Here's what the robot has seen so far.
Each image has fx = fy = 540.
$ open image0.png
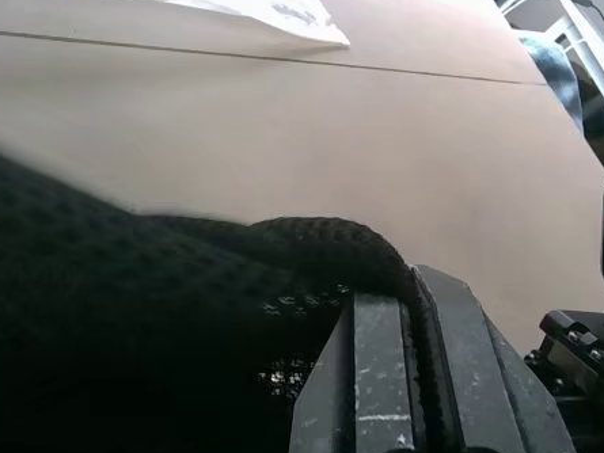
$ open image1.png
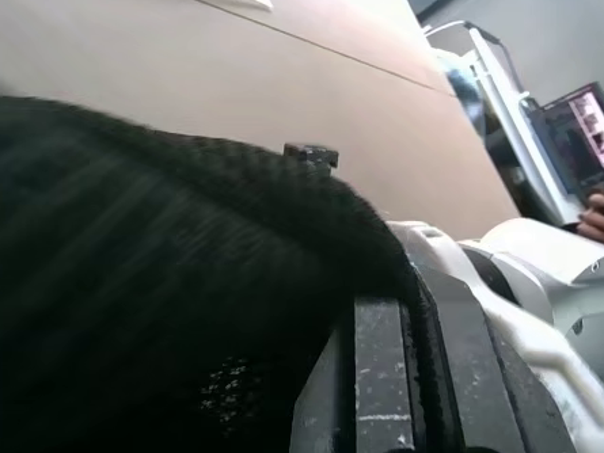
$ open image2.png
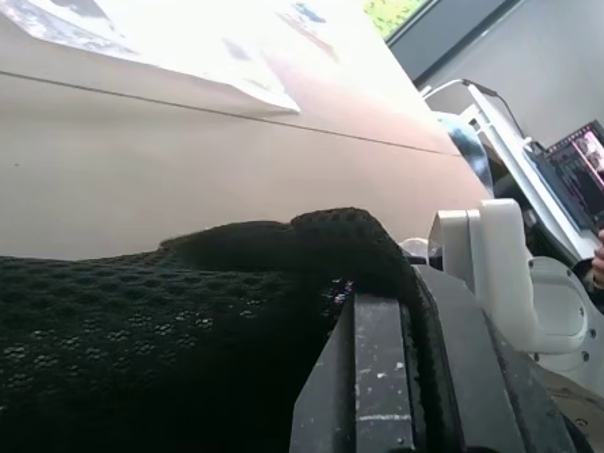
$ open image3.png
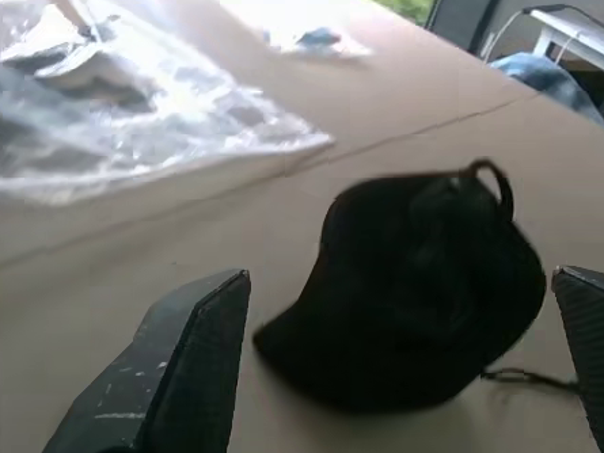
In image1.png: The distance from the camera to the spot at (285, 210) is eight centimetres.
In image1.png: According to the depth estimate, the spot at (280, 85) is thirty centimetres from the camera.
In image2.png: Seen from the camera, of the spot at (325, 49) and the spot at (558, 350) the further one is the spot at (325, 49).
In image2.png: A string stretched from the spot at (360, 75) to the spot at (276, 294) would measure fifty-three centimetres.
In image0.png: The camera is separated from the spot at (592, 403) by fourteen centimetres.
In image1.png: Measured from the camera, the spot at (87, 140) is eight centimetres away.
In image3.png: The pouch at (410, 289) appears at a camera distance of nineteen centimetres.
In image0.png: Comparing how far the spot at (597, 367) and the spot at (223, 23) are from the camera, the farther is the spot at (223, 23).
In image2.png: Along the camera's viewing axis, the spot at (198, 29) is thirty-five centimetres out.
